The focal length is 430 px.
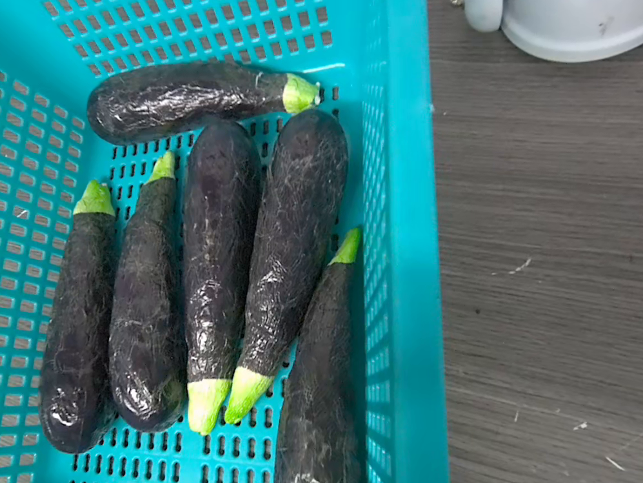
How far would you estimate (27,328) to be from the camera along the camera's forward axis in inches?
9.87

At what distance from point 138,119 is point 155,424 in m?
0.172

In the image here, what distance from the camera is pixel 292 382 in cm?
19.9

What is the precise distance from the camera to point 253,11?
259 mm

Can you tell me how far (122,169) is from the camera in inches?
12.09

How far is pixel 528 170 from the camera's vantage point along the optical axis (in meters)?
0.239

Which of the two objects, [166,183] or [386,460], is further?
[166,183]

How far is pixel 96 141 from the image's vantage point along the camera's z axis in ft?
1.032

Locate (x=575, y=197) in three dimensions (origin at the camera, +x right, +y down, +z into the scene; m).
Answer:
(0.124, -0.019, 0.229)

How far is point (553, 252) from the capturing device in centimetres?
22.4

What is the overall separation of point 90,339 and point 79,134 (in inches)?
5.83

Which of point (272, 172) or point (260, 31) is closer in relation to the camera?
point (272, 172)

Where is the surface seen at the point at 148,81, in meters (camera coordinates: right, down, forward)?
(-0.108, -0.091, 0.269)

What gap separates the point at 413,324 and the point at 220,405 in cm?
14.1

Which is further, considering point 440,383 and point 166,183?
point 166,183

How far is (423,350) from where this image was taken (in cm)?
12.4

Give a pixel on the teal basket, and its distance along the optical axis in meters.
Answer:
(400, 294), 0.129 meters

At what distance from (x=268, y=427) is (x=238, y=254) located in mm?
89
